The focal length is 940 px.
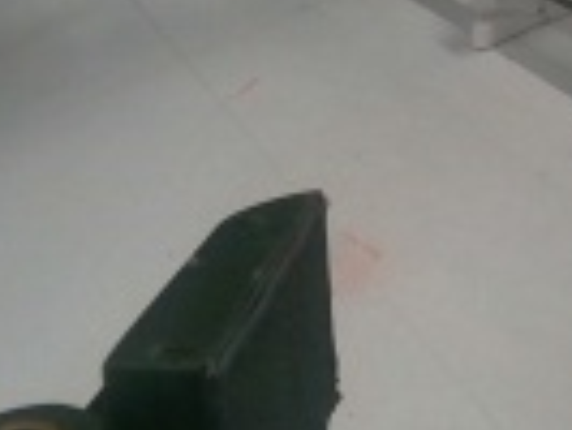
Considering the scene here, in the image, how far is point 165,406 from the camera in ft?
0.24

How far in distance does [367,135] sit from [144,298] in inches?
3.18

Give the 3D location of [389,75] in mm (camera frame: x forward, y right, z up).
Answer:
(311, 35, 46)

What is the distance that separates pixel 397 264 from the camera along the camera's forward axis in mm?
236

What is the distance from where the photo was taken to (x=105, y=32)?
0.40 m

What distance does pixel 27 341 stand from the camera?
0.26 meters

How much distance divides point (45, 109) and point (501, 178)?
178 mm

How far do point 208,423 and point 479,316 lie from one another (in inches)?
5.93

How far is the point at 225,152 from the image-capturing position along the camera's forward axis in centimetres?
30.1

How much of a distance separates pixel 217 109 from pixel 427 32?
3.01 inches

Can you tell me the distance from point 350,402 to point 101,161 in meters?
0.14

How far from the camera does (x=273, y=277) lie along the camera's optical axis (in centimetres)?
8.6

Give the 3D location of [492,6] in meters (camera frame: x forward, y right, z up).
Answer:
(0.296, 0.066, 0.068)

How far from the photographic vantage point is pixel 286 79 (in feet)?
1.08

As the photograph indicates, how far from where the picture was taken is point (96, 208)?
0.975 feet

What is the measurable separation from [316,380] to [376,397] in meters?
0.11

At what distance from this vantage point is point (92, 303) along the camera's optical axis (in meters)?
0.26

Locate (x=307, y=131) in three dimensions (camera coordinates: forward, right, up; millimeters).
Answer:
(298, 8, 26)
